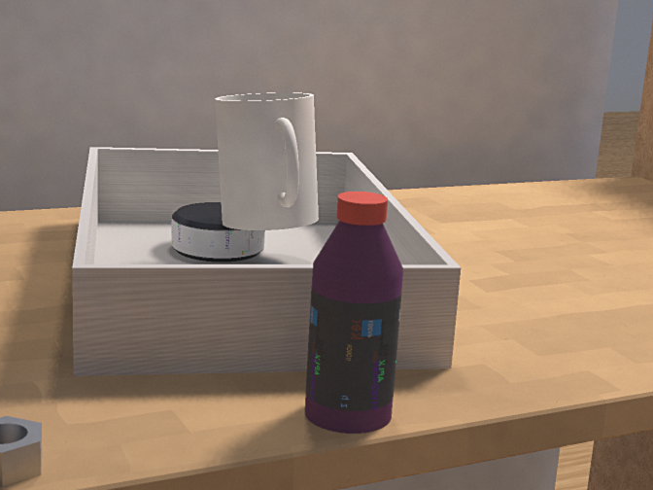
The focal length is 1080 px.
- Compute the norm of the vector from the nut located at (3, 451) to the can located at (211, 235). Use cm. A rough figure will do. Leave out the unit.
= 40
- Nearer to camera: the spot at (103, 101), or the mug located at (267, 160)?
= mug located at (267, 160)
- Which one is farther, camera-wise: the spot at (570, 135) or the nut located at (3, 451)?
= spot at (570, 135)
- Depth ordering question: the spot at (180, 251) in front of the bottle located at (354, 320) relative to the camera?
= no
- Along the camera's viewing axis, how much farther is the spot at (205, 254) than the spot at (449, 281)? Use cm. A rough figure will do. Leave out the unit.
= 21
- From the mug located at (267, 160), how far is the bottle located at (354, 320)? Use cm. A rough figure will do. Leave out the unit.
= 29
